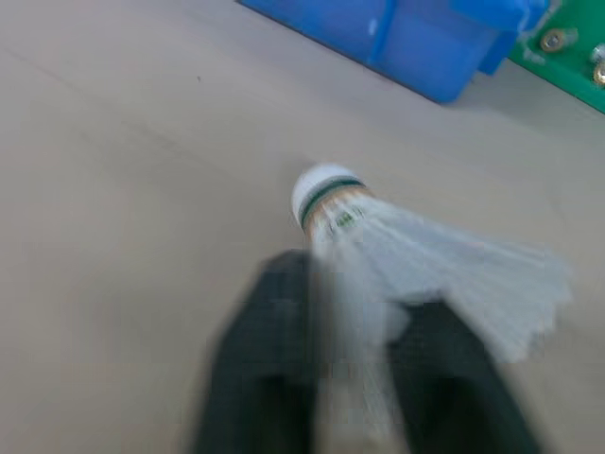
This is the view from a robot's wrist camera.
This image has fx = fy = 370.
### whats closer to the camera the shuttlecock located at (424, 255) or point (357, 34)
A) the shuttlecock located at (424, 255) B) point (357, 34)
A) the shuttlecock located at (424, 255)

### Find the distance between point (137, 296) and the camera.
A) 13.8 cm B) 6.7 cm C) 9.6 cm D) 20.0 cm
C) 9.6 cm

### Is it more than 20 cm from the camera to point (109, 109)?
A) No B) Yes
A) No

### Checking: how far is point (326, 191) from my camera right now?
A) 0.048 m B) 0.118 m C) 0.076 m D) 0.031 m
B) 0.118 m

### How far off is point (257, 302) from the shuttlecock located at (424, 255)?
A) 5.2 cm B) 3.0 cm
A) 5.2 cm

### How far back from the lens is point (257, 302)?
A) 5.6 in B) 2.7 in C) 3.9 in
B) 2.7 in

